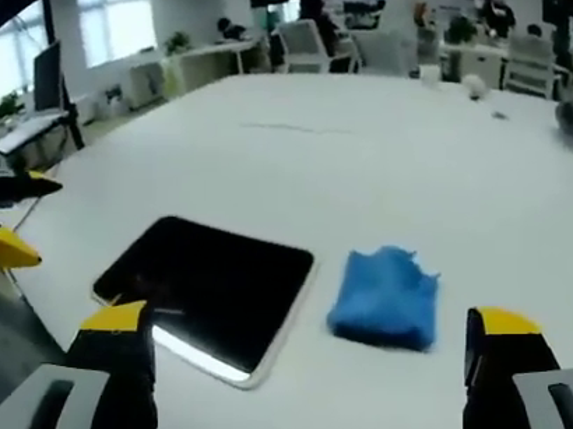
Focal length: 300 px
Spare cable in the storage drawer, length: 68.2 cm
**Question:** What's the depth to the point at (312, 302)?
**Answer:** 27.1cm

**Question:** If I'm looking through this camera, how far away is the bench at (419, 172)?
**Answer:** 43.1cm

**Question:** Depth to the cleaning cloth at (386, 295), please.
**Answer:** 23.5cm

**Question:** How far into the scene is the point at (503, 249), counting from the camera?
**Answer:** 27.6cm

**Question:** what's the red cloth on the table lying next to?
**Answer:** The cloth is blue, not red, and it's next to a flat device with a black screen.

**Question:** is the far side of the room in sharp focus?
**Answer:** No, the background looks soft and blurry.

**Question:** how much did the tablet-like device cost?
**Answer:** Can't tell from the photo.

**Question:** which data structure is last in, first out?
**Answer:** A stack

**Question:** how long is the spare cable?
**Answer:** 68.2 cm

